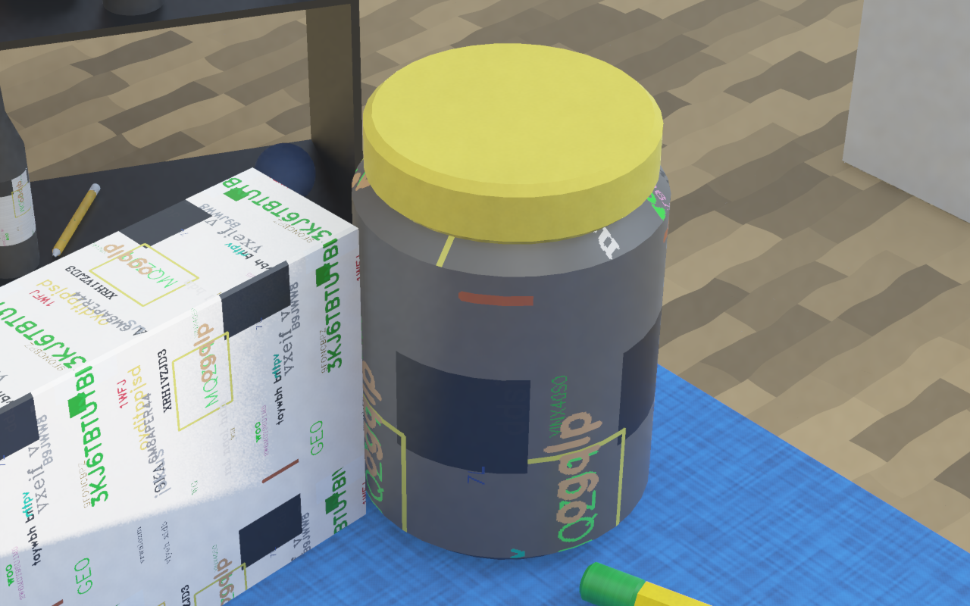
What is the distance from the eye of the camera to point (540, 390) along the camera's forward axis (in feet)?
1.456

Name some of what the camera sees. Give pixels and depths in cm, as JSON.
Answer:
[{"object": "jar", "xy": [510, 297], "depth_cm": 42.8}]

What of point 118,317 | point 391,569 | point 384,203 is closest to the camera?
point 118,317

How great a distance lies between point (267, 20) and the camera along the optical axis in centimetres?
256.3

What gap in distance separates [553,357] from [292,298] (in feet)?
0.191

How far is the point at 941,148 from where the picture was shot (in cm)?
217.5

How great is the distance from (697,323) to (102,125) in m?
0.762

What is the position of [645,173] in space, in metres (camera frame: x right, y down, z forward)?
(0.034, -0.028, 0.433)

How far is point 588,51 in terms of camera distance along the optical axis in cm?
250.7

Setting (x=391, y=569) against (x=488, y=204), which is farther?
(x=391, y=569)

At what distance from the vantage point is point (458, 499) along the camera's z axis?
1.520ft

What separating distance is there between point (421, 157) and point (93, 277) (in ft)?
0.242

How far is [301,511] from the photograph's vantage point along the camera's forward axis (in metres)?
0.472

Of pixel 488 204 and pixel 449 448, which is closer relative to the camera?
pixel 488 204

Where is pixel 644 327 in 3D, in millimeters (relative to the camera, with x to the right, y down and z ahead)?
(36, 6, 453)

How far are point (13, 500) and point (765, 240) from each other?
1806mm

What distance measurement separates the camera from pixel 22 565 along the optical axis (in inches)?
16.15

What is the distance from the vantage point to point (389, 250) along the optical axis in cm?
43.6
